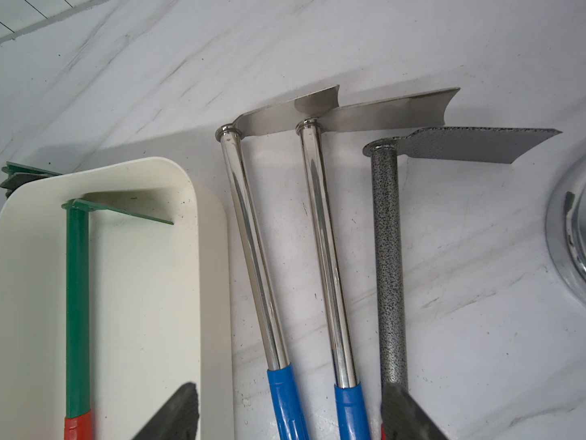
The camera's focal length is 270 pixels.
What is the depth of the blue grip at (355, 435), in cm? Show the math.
Real size ≈ 2.6 cm
Edge pixels: (340, 438), (370, 434)
Size in the image = √((370 - 340)² + (438 - 434)²) = 30 px
Distance from the camera = focal length × real size / size in the image = 270 × 2.6 / 30 = 23.4 cm
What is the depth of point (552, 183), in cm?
23.8
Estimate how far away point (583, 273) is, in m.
0.210
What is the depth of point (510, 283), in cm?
23.8
